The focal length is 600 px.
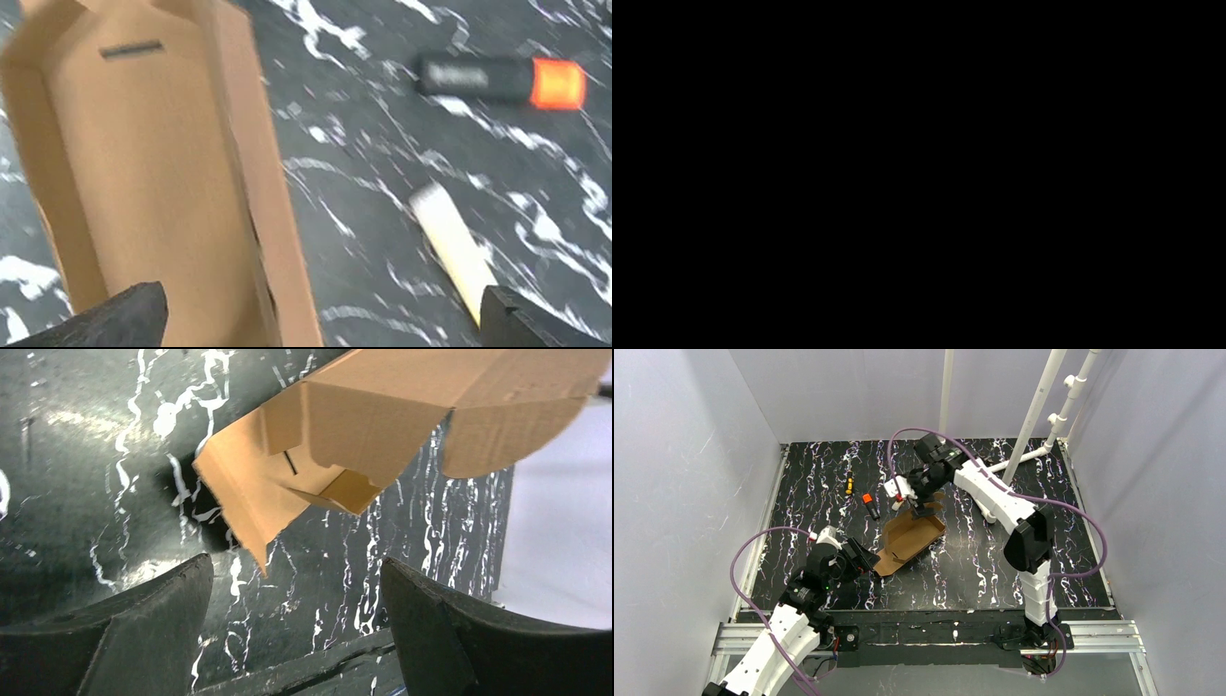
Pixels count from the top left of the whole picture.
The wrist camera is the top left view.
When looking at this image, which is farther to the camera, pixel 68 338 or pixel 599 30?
pixel 599 30

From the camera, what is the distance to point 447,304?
14.29 inches

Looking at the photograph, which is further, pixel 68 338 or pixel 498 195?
pixel 498 195

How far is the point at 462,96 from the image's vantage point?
351mm

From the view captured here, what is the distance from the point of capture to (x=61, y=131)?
0.306 meters

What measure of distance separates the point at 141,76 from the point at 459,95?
17.7cm

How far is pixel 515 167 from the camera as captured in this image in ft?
1.216

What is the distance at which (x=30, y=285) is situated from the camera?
1.002 feet

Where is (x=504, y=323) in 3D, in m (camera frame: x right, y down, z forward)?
(0.042, 0.031, 0.121)

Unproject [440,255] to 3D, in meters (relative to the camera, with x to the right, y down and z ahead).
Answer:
(0.082, 0.049, 0.352)

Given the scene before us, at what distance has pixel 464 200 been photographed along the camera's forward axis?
363 mm

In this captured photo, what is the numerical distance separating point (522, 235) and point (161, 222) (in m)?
0.223

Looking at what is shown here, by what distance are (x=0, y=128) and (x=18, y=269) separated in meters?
0.069

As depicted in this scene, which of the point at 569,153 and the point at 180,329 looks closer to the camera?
the point at 180,329

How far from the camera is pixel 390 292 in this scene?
1.160 ft

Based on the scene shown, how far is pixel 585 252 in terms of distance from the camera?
38.7 cm

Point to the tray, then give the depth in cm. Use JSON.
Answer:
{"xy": [137, 179], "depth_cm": 31.6}

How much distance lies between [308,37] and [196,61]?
0.062m
